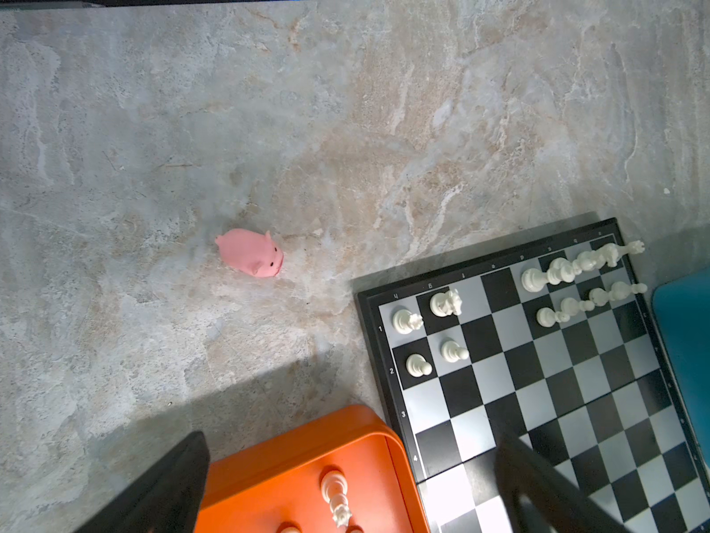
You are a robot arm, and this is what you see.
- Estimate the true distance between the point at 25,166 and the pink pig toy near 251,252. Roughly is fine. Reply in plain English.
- The 3D distance between the point at 25,166 and the pink pig toy near 251,252 comes to 18 cm.
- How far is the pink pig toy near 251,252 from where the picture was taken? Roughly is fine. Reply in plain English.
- The estimated depth of the pink pig toy near 251,252 from the camera is 22 cm.
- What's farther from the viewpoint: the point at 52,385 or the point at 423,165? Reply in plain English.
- Of the point at 52,385 and the point at 423,165, the one farther from the camera is the point at 423,165.
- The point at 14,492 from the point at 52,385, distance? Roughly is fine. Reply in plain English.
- The point at 52,385 lies at a distance from the point at 14,492 of about 6 cm.
